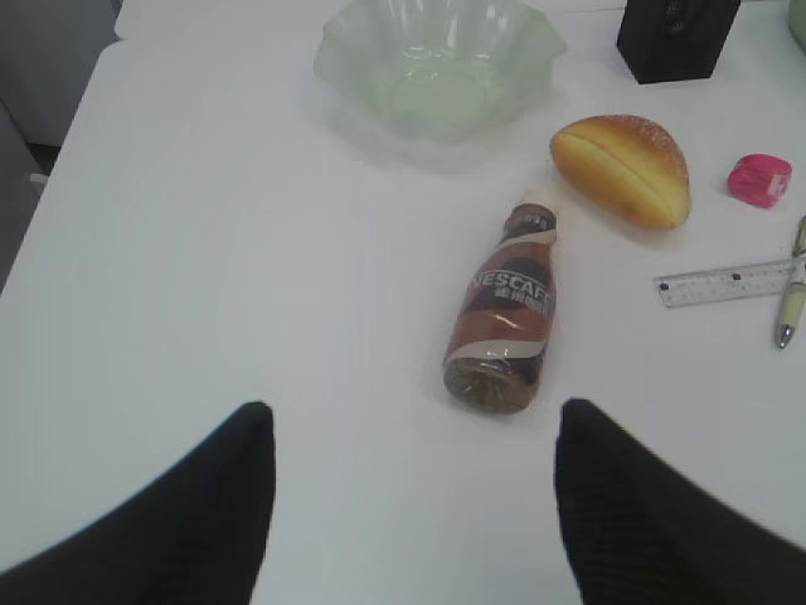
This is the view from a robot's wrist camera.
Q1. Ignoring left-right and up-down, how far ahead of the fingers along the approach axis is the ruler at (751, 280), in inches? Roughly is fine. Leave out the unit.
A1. 12

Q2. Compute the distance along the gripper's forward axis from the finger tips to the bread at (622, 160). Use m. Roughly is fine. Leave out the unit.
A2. 0.35

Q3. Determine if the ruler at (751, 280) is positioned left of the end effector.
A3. No.

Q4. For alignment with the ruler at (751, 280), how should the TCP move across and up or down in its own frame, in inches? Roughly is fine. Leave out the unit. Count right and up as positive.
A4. [10, -3]

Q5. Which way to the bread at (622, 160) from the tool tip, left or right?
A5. right

